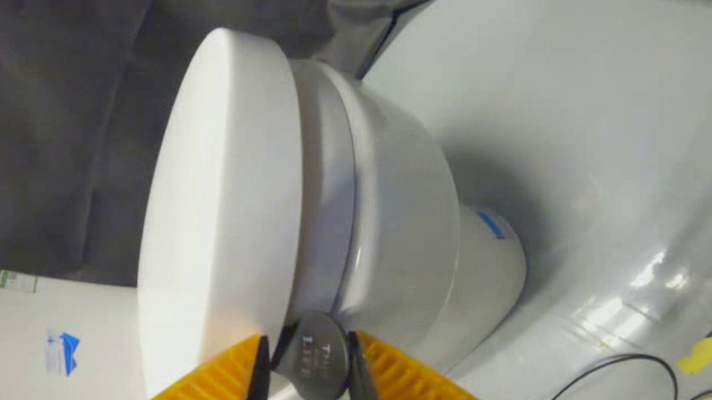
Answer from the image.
What's the camera's distance to the white toilet at [366, 200]?
(A) 9 cm (B) 16 cm
=> (B) 16 cm
Tell me whether the spot at [427, 106] is closer to the camera than the spot at [102, 396].
(A) No (B) Yes
=> (A) No
What depth would a depth sensor at the camera report for the spot at [449, 124]?
(A) 67 cm (B) 148 cm (C) 14 cm (D) 31 cm
=> (A) 67 cm
From where the camera stands, is the spot at [60, 150] or the spot at [65, 266] closer?
(A) the spot at [60, 150] (B) the spot at [65, 266]
=> (A) the spot at [60, 150]
For the spot at [577, 372] and the spot at [433, 2], whose distance to the camera is larger?
(A) the spot at [433, 2] (B) the spot at [577, 372]
=> (A) the spot at [433, 2]
